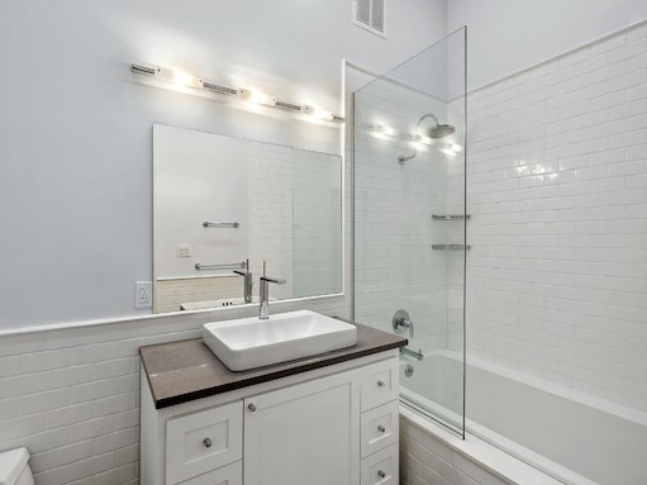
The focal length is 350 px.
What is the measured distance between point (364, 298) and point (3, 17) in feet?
6.86

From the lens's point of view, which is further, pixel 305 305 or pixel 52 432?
pixel 305 305

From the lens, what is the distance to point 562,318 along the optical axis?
205cm

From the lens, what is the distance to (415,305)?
2063mm

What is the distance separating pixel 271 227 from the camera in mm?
1898

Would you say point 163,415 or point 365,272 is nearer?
point 163,415

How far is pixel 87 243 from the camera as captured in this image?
1417 mm

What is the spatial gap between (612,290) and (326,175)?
66.4 inches

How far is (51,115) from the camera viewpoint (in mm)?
1346

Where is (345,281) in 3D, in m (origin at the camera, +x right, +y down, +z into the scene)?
(0.14, 0.25, 2.18)

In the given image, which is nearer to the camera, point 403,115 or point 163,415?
point 163,415

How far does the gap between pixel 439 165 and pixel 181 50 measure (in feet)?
4.82

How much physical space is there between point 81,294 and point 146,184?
0.53 meters

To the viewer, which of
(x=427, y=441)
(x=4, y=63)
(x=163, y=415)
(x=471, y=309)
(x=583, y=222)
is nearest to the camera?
(x=163, y=415)

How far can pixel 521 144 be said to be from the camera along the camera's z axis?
88.6 inches

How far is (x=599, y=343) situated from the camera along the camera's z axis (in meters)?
1.91

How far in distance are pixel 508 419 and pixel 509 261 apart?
98cm

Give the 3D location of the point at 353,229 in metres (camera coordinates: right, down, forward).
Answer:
(0.20, -0.08, 2.25)

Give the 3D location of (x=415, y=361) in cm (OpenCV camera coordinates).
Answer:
(52, 67, 194)

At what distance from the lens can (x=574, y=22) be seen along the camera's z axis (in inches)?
79.0

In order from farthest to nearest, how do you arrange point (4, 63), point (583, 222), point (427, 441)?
1. point (583, 222)
2. point (427, 441)
3. point (4, 63)

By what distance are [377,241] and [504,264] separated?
2.93 ft

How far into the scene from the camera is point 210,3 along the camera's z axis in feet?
5.55
